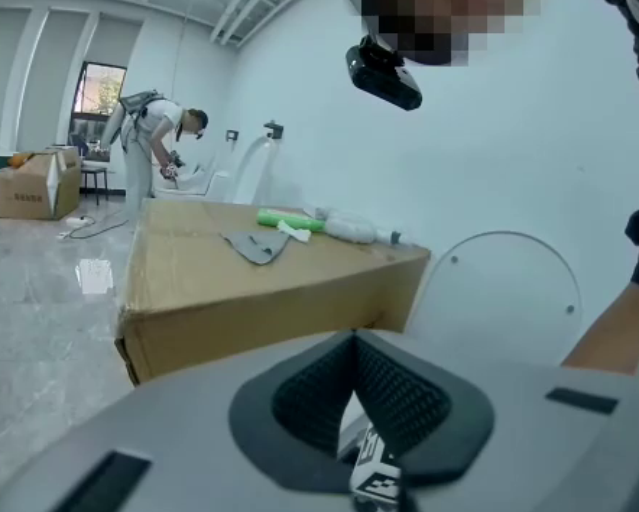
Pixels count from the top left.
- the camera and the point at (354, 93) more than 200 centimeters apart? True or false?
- false
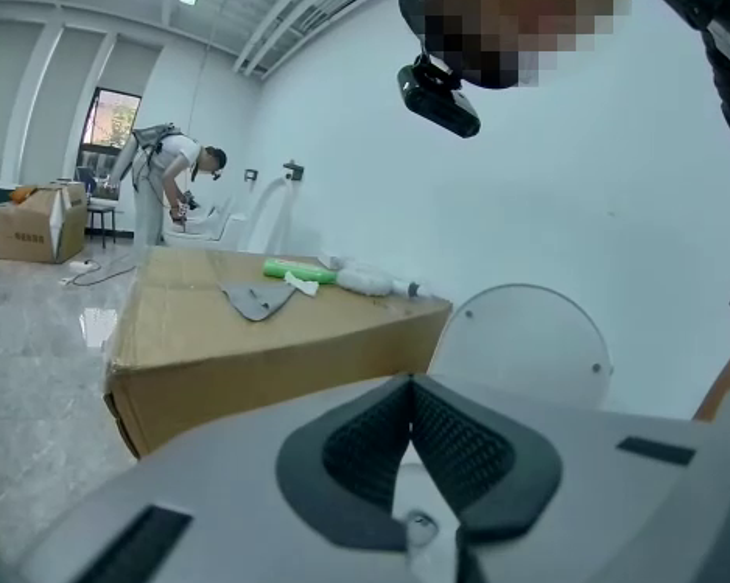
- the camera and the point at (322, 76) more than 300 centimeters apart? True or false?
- false
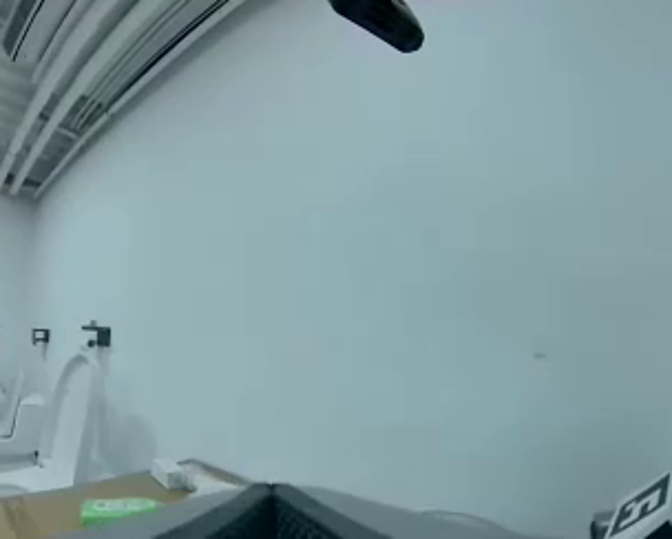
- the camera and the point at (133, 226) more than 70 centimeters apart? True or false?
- true
